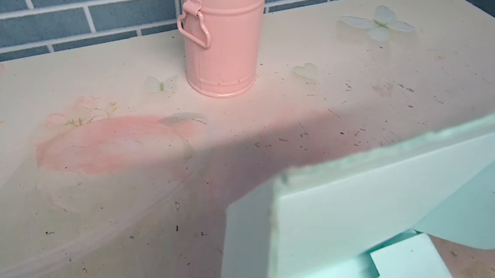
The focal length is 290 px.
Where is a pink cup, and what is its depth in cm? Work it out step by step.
Pixel: (221, 20)
Edge pixels: (181, 33), (260, 34)
Size in the image = √((260 - 181)² + (34 - 33)²) = 79 px
Real size ≈ 8.8 cm
Distance = focal length · real size / size in the image = 290 · 8.8 / 79 = 32.3 cm
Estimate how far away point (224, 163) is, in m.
0.310
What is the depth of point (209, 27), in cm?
30.1
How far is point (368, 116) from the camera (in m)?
0.359
